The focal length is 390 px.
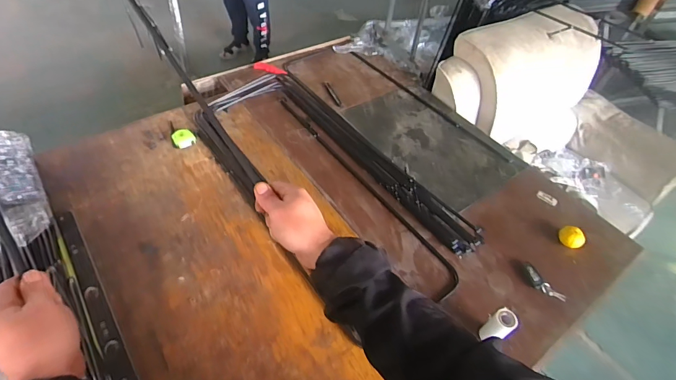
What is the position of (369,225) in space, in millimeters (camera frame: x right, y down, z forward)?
(89, 99, 1076)

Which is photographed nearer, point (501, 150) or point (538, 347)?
point (538, 347)

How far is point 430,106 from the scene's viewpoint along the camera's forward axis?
1457 millimetres

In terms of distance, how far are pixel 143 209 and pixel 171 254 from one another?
17.5 cm

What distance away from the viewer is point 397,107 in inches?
57.22

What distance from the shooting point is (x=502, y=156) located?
1323 millimetres

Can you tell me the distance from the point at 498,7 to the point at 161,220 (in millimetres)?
1808

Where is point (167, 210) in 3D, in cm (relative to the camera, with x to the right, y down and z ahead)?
(-46.7, 5.5, 105.9)

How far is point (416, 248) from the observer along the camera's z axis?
41.82 inches

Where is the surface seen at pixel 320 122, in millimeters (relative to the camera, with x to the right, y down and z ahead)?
(-61, -235, 1341)

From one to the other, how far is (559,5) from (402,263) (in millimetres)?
1676

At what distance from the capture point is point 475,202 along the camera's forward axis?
1.210 m

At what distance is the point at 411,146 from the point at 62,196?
41.31 inches

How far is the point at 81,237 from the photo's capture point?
973 millimetres

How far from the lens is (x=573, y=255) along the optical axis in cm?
110.2

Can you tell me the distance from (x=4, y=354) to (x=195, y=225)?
0.667 meters

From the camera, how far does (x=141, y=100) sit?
7.794 feet

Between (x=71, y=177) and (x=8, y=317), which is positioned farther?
(x=71, y=177)

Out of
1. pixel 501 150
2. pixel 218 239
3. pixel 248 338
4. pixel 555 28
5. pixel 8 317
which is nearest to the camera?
pixel 8 317

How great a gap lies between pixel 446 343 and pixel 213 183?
87.8 centimetres

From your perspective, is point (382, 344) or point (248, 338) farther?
point (248, 338)

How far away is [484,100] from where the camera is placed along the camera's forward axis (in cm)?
152.0

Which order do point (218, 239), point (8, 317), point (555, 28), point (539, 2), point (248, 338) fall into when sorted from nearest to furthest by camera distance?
1. point (8, 317)
2. point (248, 338)
3. point (218, 239)
4. point (555, 28)
5. point (539, 2)
